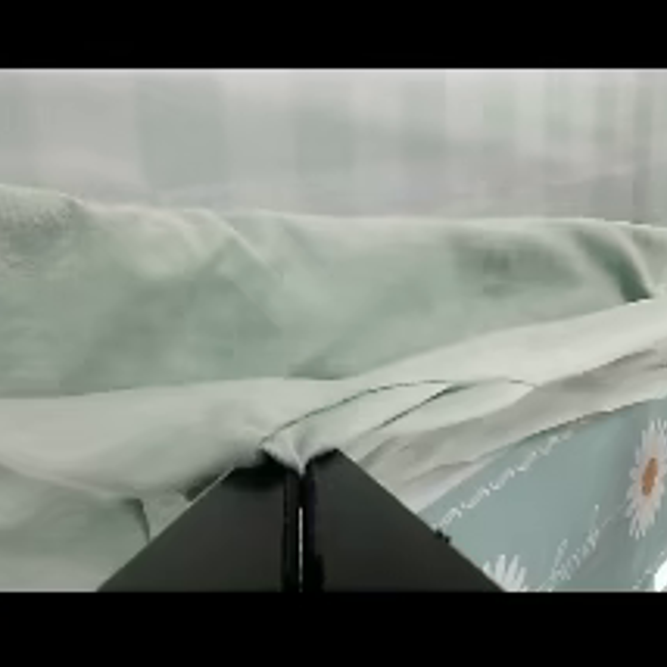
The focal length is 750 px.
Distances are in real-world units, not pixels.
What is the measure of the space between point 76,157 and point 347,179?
13.5 cm

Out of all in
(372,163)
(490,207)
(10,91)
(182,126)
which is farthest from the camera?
(490,207)

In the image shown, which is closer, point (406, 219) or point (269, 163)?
point (269, 163)

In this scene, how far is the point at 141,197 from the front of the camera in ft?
0.862

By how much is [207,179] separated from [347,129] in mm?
84

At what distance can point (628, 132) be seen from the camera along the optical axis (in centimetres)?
56.7

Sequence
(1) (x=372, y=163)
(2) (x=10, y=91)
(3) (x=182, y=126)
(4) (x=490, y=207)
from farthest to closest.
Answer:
1. (4) (x=490, y=207)
2. (1) (x=372, y=163)
3. (3) (x=182, y=126)
4. (2) (x=10, y=91)

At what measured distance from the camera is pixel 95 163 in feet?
0.812

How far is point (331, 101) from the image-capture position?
328mm

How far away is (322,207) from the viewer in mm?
332

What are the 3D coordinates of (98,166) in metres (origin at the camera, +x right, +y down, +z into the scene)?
(-0.079, -0.056, 0.248)

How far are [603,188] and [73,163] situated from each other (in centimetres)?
41.8

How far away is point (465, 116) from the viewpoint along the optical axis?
1.333 feet

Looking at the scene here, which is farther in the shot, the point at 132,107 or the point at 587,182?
the point at 587,182

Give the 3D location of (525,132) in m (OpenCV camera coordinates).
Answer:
(0.115, -0.121, 0.454)

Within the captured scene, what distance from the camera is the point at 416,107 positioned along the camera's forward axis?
1.224 ft

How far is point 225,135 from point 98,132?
5.5 centimetres

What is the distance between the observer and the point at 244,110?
29.3 centimetres

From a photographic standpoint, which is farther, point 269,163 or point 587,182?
point 587,182

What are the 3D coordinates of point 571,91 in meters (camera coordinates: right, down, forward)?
(0.154, -0.157, 0.492)

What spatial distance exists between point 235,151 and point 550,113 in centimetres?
26.1

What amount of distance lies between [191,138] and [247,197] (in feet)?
0.113

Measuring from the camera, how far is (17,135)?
227 millimetres
